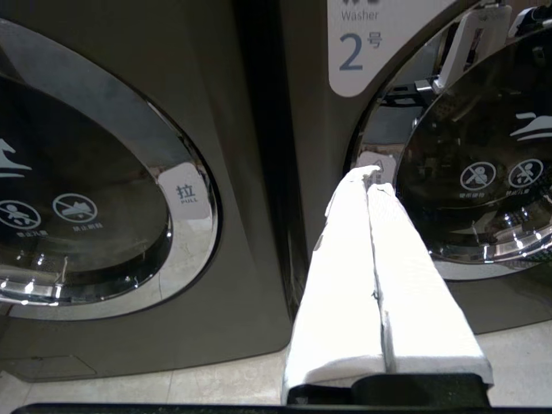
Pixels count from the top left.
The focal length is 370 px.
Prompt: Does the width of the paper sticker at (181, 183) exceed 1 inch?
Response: yes

